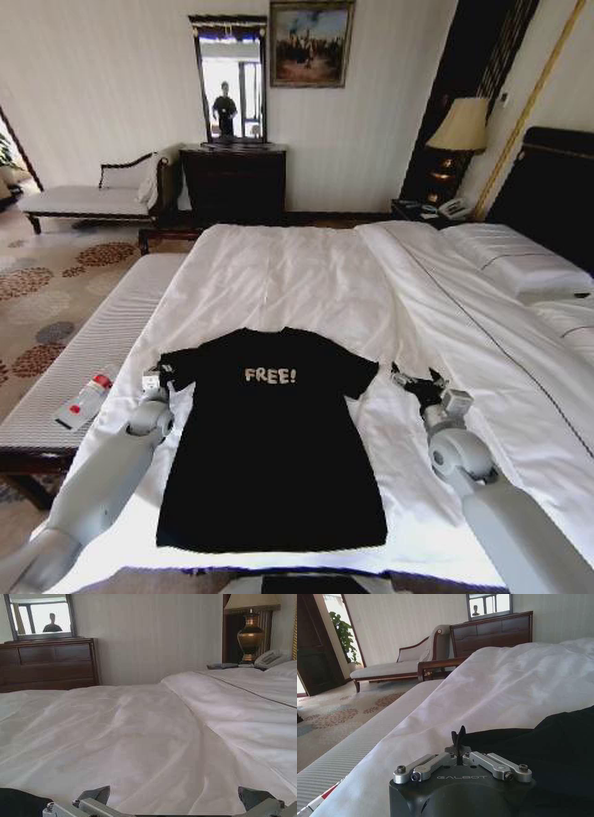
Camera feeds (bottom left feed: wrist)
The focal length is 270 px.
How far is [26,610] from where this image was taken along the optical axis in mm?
3213

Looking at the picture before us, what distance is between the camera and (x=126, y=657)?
11.376ft

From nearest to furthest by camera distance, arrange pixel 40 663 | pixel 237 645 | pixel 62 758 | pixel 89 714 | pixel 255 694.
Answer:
pixel 62 758
pixel 255 694
pixel 89 714
pixel 40 663
pixel 237 645

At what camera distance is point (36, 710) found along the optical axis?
105.3 cm

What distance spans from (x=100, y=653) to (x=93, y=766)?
2.99m

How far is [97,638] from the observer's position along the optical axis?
11.098ft

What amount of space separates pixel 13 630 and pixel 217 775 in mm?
3329

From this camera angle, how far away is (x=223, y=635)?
11.302 ft

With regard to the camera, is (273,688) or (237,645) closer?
(273,688)

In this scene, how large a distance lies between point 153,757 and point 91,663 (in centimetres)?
252.3

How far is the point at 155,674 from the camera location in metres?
3.54

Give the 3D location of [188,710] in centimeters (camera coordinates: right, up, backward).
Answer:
(13.4, -2.0, -91.0)

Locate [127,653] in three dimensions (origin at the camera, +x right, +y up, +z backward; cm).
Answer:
(-25.0, 63.0, -345.8)

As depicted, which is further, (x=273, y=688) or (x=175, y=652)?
(x=175, y=652)

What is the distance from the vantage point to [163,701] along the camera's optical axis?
102.9cm

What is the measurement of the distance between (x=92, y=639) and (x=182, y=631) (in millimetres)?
1173

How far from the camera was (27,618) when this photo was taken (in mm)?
3234

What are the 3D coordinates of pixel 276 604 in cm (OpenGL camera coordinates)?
(95.6, 75.5, -204.2)

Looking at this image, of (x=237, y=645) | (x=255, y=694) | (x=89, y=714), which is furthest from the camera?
(x=237, y=645)

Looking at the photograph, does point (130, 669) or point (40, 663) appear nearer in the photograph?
point (40, 663)

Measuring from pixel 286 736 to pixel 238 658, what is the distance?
3055 mm

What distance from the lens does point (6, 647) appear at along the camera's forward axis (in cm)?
285.4

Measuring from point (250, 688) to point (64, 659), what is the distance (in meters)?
2.42
